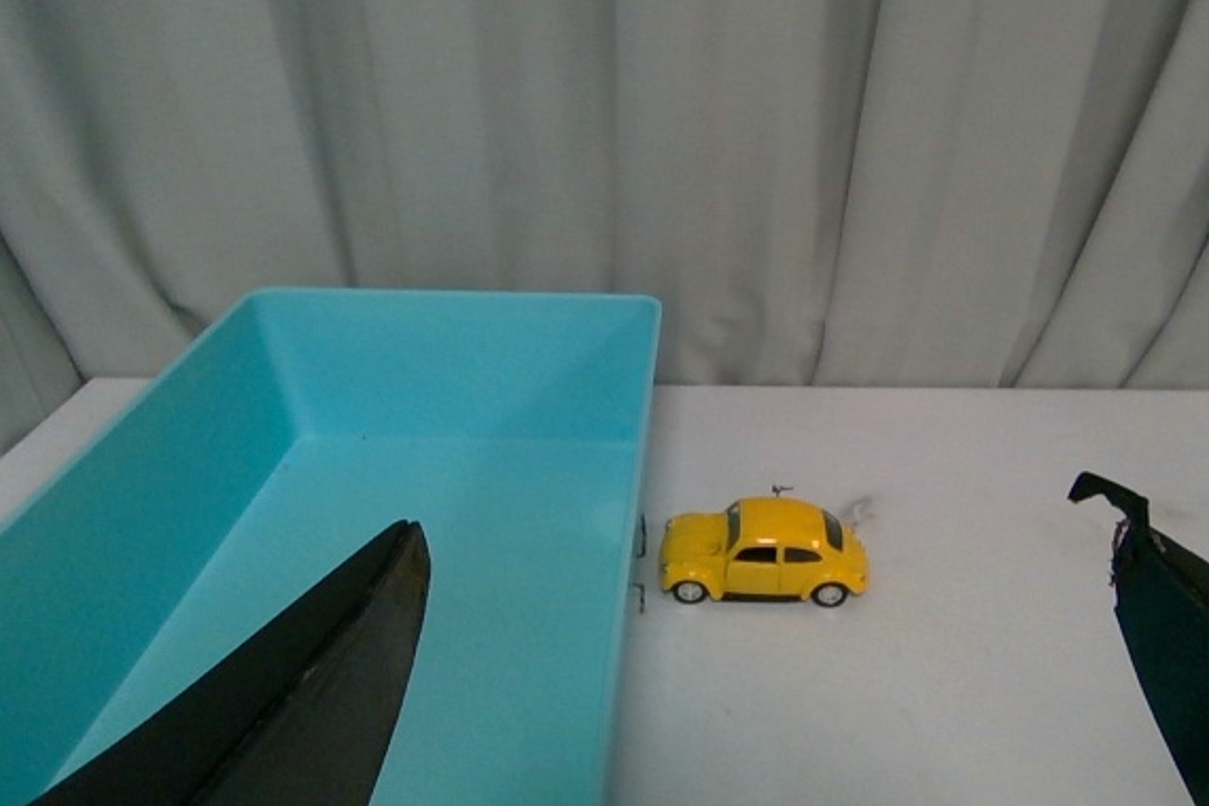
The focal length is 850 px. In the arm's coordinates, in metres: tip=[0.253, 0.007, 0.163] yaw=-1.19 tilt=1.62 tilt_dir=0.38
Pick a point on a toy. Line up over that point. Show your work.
Toy: pixel (764, 556)
Where the gripper would land: below the image
Error right in the image ≈ 0.039 m
Error up in the image ≈ 0.240 m
Image right, in the arm's axes = (cos(yaw), sin(yaw)) = (cos(-1.19), sin(-1.19)) = (0.372, -0.928)
Image up, in the arm's axes = (-sin(yaw), cos(yaw)) = (0.928, 0.372)
Move = error right × image right + error up × image up = 0.039 × (0.372, -0.928) + 0.240 × (0.928, 0.372) = (0.237, 0.053) m
Target = tip + move = (0.253, 0.007) + (0.237, 0.053) = (0.490, 0.060) m
Distance to move = √(0.237² + 0.053²) = 0.243 m
Already lined up (within 0.02 m)? 0.243 ≥ 0.02, so no
